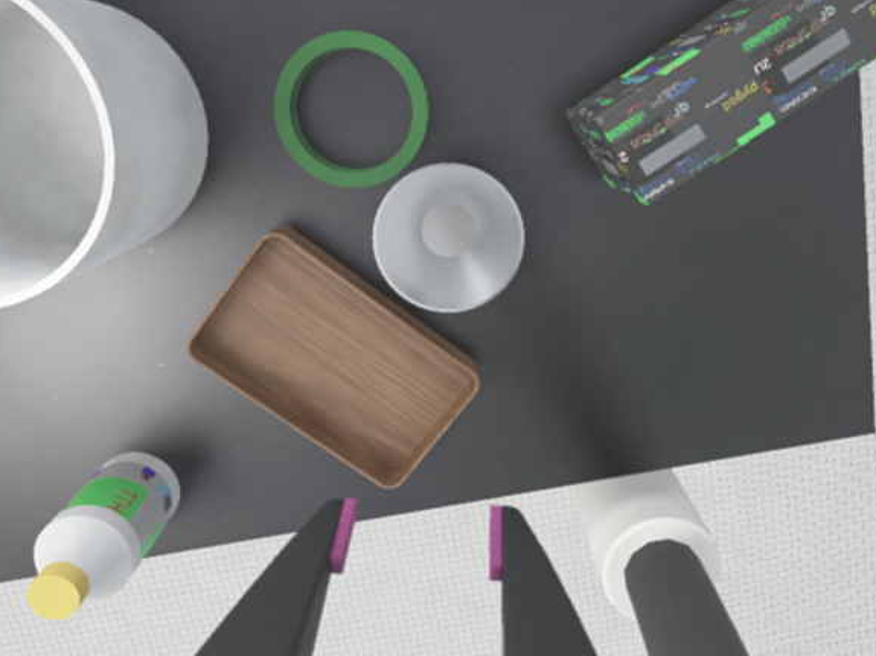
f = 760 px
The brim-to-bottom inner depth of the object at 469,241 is 1.3 in.
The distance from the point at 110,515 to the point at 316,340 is 6.6 in.
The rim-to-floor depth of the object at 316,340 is 0.9 in.
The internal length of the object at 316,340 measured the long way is 6.7 in.
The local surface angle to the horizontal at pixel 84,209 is 0 deg.
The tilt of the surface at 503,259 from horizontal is 50 deg.
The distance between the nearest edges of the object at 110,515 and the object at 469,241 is 8.7 in.
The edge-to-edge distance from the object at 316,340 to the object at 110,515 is 3.6 in.
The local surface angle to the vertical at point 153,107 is 0 deg.
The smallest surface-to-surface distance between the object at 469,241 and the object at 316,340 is 0.7 in.
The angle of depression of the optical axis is 73 deg.
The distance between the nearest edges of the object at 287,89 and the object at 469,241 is 0.4 in.
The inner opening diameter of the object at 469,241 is 3.6 in.
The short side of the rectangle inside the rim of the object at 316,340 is 4.0 in.
